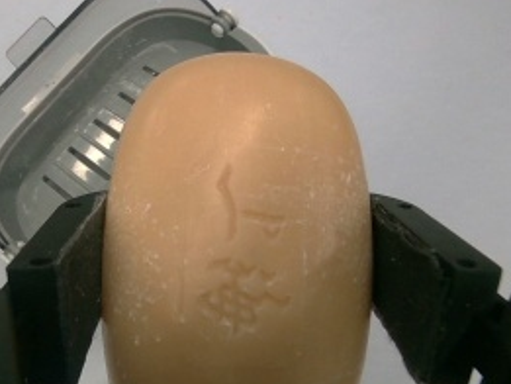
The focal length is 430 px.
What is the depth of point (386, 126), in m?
0.22
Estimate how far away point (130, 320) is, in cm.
8.6
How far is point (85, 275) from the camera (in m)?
0.09
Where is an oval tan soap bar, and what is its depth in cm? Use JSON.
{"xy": [237, 234], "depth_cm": 8.1}
